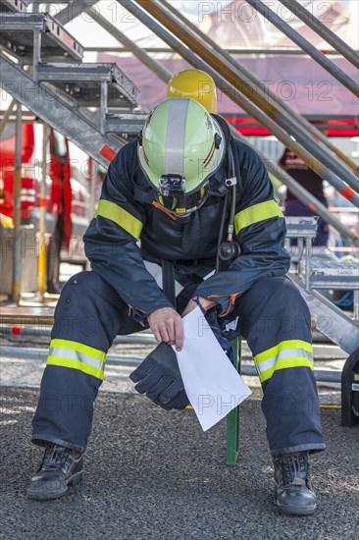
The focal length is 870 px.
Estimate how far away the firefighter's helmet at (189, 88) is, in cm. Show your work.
Edges: (166, 91), (216, 92)
True size ≈ 22.7 cm
Apparent size = √((216 − 166)² + (92 − 91)²) = 50 px
Distance = focal length × true size / apparent size = 870 × 22.7 / 50 = 395.0 cm
